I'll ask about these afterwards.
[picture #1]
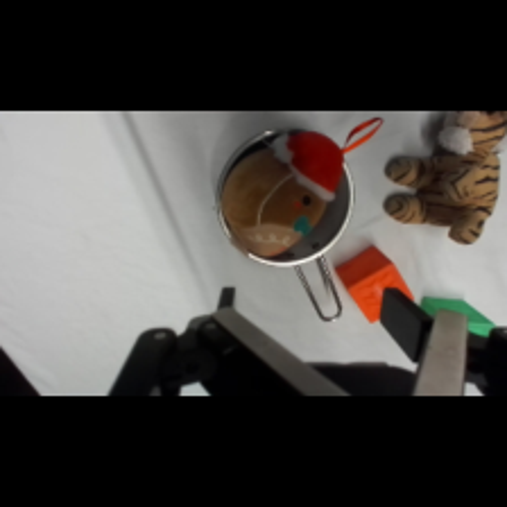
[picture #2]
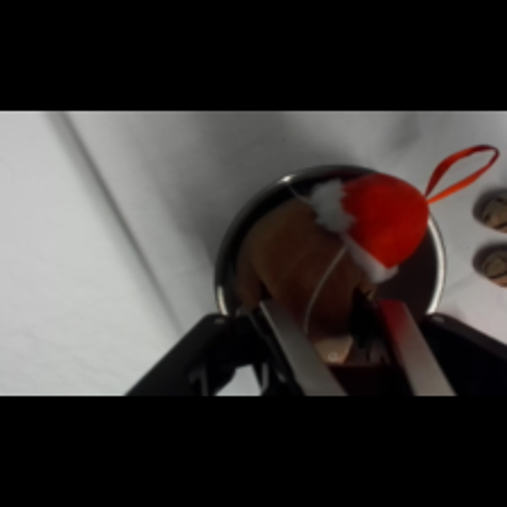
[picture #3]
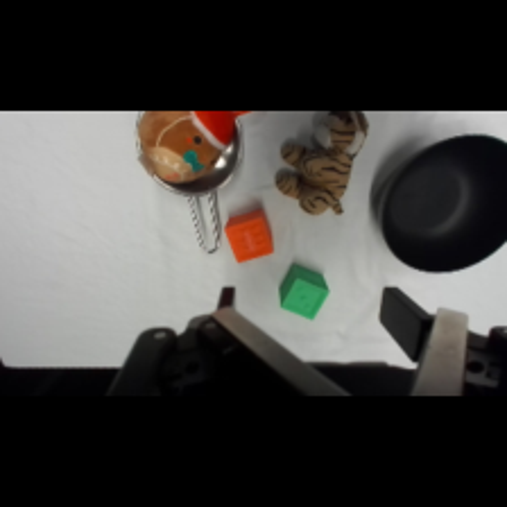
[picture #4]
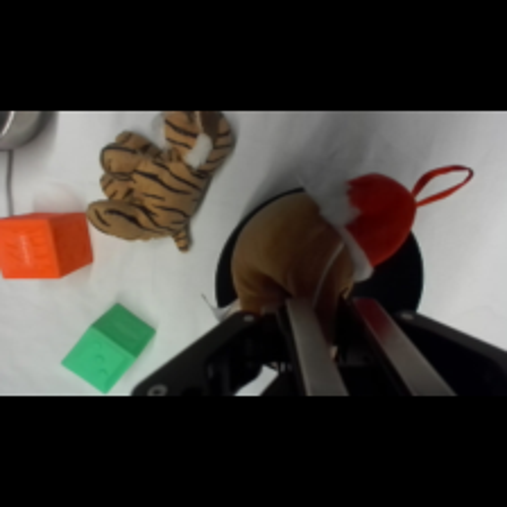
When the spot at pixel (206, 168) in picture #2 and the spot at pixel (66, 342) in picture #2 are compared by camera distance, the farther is the spot at pixel (66, 342) in picture #2.
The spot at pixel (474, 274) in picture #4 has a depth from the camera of 11.4 in.
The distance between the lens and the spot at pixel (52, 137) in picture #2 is 7.2 in.
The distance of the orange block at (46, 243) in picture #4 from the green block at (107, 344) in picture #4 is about 4.3 in.
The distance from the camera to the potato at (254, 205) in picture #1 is 9.3 in.
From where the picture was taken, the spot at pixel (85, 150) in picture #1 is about 11.6 in away.
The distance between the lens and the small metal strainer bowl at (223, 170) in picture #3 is 14.2 in.
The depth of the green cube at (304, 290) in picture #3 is 16.0 in.
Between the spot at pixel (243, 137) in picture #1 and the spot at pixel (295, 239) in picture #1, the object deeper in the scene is the spot at pixel (243, 137) in picture #1.
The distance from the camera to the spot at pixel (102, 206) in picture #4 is 7.9 in.
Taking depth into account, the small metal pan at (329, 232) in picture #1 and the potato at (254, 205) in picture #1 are 3.7 in apart.
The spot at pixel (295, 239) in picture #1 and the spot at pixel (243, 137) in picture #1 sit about 5.0 in from each other.
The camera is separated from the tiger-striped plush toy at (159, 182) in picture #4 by 8.5 in.
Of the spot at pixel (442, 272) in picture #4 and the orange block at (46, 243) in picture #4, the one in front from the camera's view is the orange block at (46, 243) in picture #4.
